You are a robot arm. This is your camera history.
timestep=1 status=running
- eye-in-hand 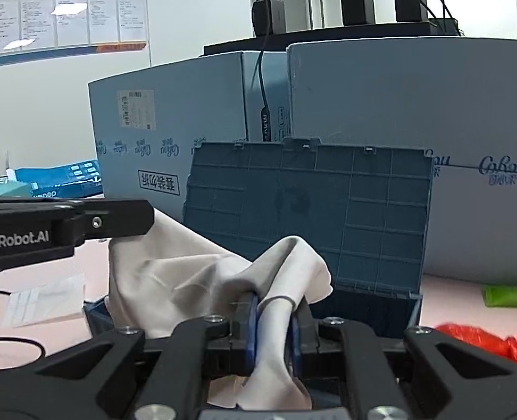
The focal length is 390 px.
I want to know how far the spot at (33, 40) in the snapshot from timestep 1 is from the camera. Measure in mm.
1775 mm
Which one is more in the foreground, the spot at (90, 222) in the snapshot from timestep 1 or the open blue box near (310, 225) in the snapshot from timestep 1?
the spot at (90, 222) in the snapshot from timestep 1
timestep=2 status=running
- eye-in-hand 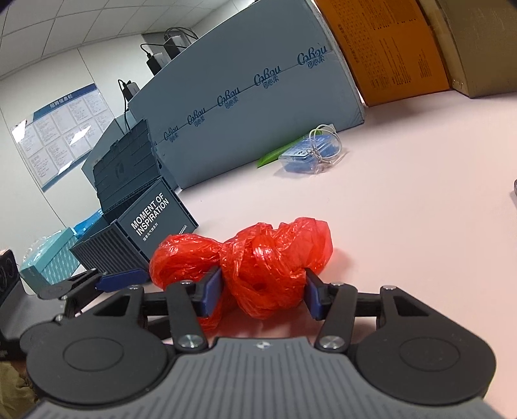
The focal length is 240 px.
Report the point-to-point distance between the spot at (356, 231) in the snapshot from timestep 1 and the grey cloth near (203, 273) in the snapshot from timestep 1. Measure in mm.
146 mm
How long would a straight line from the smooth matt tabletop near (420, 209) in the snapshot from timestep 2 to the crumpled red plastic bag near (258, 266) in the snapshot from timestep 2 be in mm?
139 mm
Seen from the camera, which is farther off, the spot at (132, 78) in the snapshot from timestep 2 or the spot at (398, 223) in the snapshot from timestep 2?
the spot at (132, 78) in the snapshot from timestep 2
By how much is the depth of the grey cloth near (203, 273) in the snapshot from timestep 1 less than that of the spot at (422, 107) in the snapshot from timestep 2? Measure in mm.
153 mm
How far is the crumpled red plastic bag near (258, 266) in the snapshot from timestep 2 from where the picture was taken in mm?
117 mm
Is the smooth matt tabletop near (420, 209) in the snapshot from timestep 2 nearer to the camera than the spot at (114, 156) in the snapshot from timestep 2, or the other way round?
the smooth matt tabletop near (420, 209) in the snapshot from timestep 2
